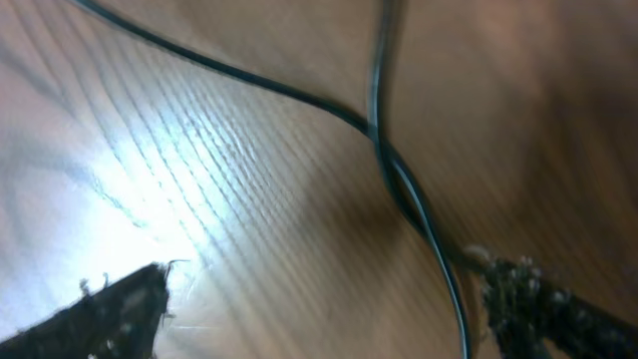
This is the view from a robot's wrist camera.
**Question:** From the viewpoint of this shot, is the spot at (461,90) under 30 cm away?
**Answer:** Yes

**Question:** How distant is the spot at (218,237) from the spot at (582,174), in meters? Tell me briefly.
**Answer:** From the spot at (582,174) to the spot at (218,237) it is 0.179 m.

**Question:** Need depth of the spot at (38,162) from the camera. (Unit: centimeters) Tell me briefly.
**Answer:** The z-distance from the camera to the spot at (38,162) is 16.4 cm.

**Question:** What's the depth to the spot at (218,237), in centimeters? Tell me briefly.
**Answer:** Looking through the camera, the spot at (218,237) is about 16.4 cm away.

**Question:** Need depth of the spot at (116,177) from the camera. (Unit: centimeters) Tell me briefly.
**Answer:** From the viewpoint of this photo, the spot at (116,177) is 16.3 cm away.

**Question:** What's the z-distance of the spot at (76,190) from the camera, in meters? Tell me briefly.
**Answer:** The camera is separated from the spot at (76,190) by 0.165 m.

